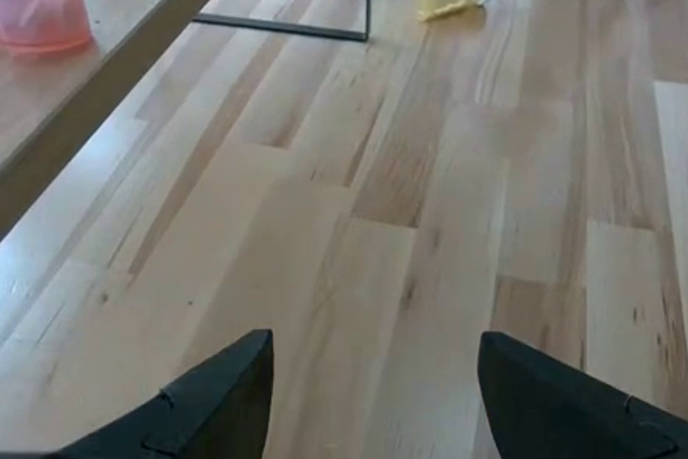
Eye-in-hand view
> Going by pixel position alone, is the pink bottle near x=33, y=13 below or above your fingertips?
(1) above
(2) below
1
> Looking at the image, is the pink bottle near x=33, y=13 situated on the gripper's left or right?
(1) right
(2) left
2
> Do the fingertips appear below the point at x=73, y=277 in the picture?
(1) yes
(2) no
1
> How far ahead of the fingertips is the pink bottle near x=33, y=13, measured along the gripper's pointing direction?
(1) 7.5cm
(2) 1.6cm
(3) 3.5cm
3
